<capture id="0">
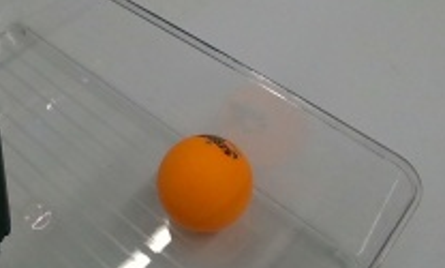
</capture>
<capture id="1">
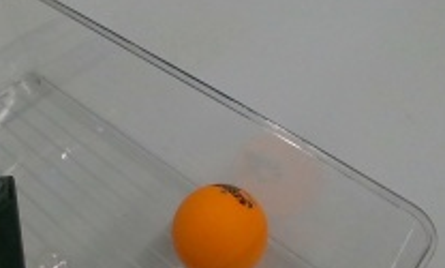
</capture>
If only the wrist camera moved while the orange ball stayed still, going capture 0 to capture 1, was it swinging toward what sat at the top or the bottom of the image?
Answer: The top.
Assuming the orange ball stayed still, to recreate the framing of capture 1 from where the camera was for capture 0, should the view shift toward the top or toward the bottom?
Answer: Toward the top.
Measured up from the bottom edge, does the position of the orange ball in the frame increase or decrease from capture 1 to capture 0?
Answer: Increase.
